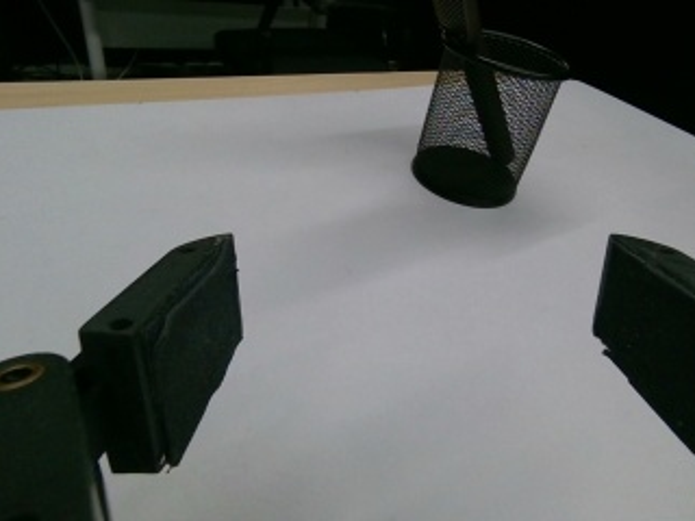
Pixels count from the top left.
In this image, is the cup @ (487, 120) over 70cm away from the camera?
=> no
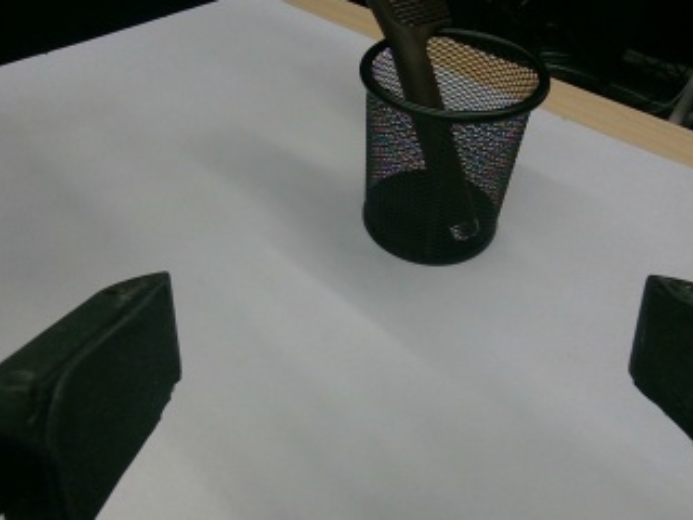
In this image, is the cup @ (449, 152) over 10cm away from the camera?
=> yes
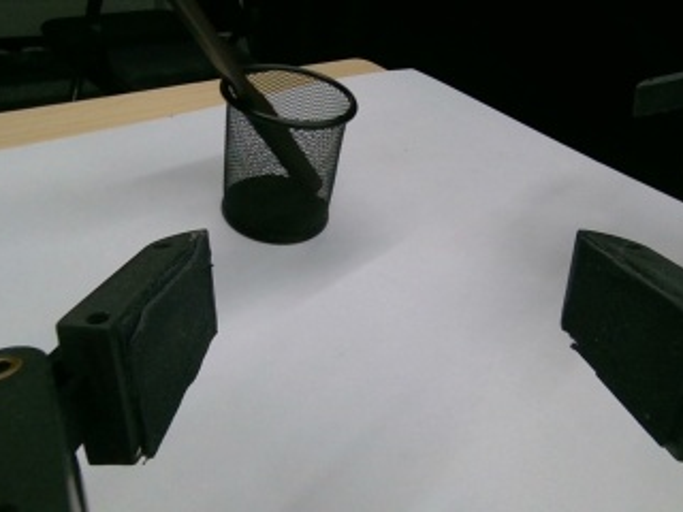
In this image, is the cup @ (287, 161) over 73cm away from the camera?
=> no
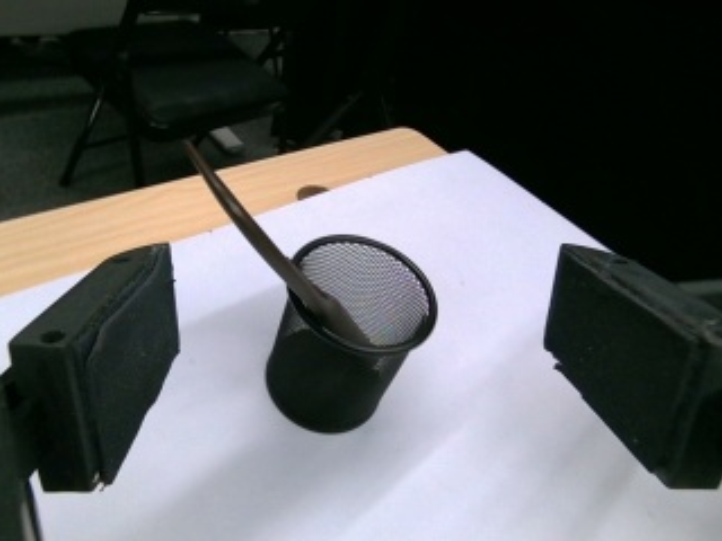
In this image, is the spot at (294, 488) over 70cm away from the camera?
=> no
